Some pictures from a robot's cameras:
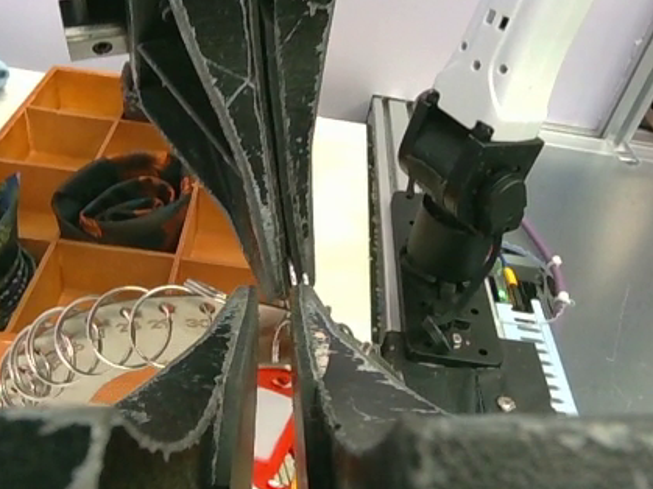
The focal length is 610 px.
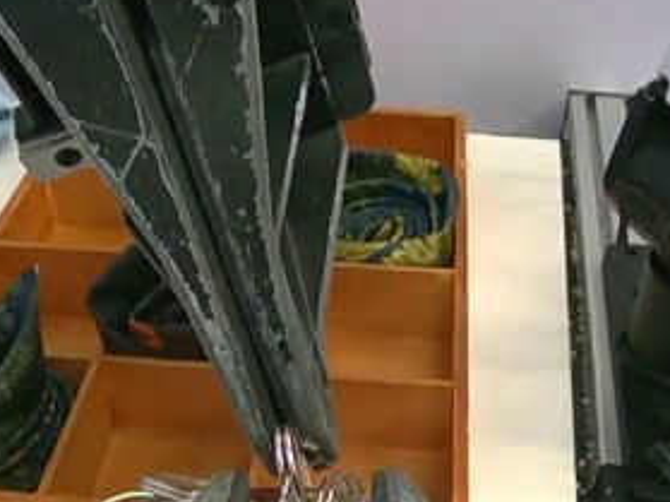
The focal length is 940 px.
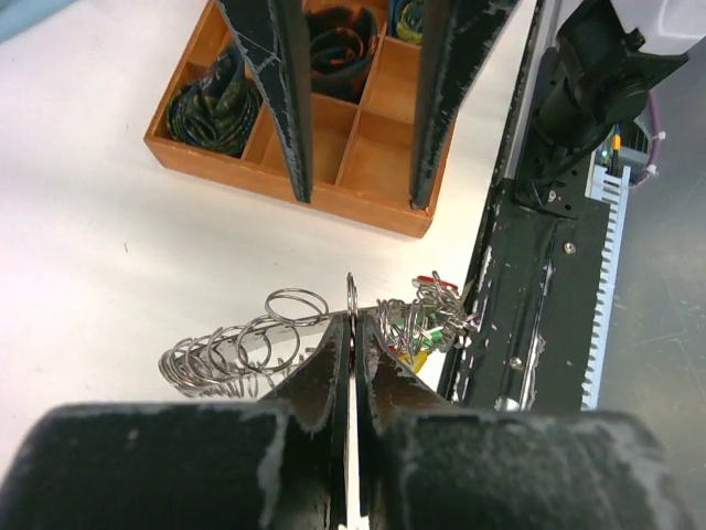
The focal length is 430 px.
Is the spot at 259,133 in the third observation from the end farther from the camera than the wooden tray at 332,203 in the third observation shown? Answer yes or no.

no

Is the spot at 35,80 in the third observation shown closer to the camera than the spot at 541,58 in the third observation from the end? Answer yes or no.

no

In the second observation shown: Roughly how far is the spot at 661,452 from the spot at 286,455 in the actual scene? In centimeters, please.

30.5 cm

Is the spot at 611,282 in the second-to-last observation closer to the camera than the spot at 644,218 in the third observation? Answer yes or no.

no

